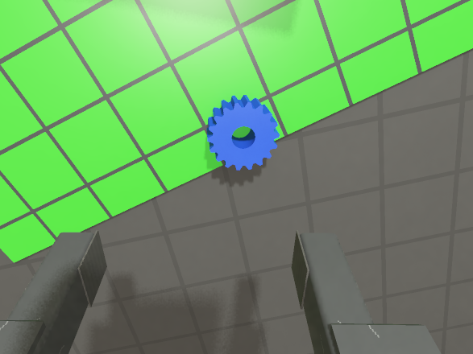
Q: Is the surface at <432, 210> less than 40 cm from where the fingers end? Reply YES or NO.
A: YES
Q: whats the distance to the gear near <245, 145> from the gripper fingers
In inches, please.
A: 3.2 in
